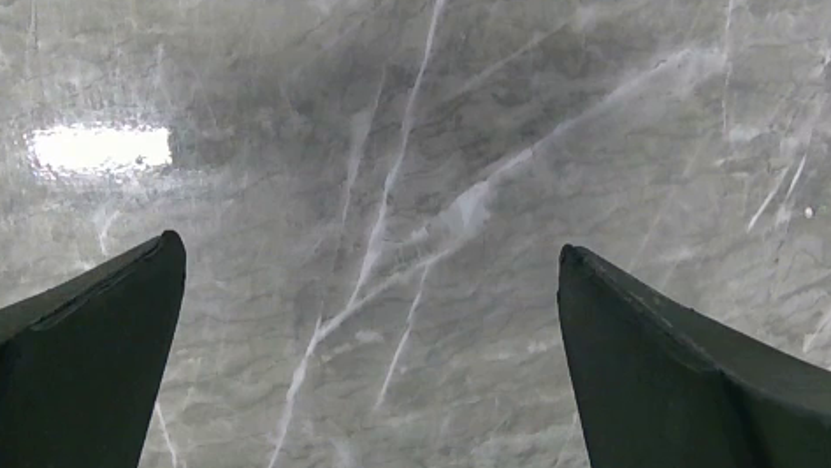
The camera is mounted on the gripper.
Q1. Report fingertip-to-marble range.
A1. about 7.5 cm

